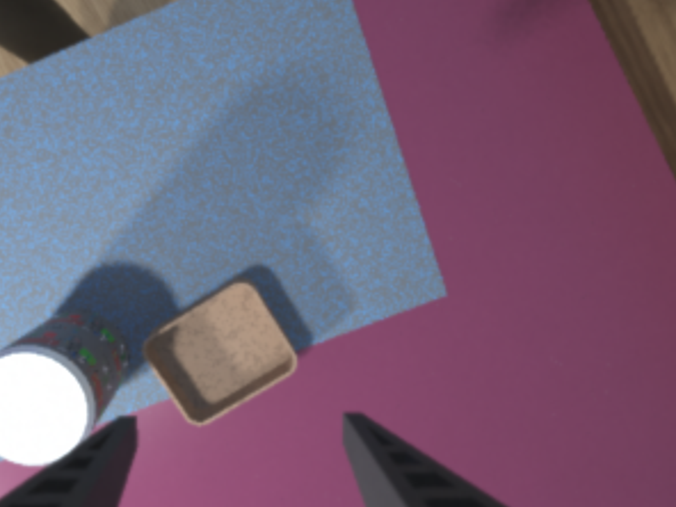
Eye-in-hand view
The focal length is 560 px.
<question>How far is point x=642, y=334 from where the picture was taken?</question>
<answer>About 46.6 centimetres.</answer>
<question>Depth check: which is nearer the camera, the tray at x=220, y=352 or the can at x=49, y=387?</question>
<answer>The can.</answer>
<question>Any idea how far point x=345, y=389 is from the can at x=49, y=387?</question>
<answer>About 22.4 centimetres.</answer>
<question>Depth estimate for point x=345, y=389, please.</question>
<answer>About 43.0 centimetres.</answer>
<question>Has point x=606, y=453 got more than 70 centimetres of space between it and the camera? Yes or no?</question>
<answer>No.</answer>
